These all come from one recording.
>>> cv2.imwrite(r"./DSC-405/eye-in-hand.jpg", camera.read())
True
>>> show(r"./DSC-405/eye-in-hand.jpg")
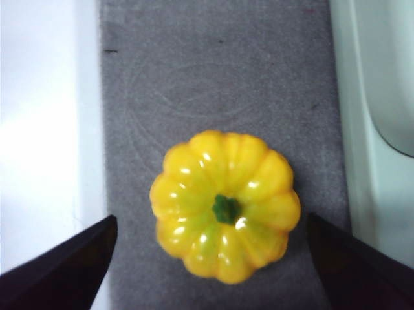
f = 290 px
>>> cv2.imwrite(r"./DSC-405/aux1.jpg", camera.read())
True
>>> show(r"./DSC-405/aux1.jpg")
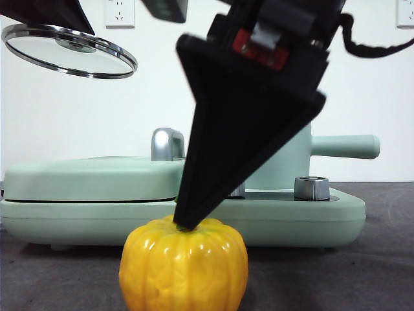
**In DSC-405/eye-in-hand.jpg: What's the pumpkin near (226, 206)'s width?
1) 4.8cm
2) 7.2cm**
2

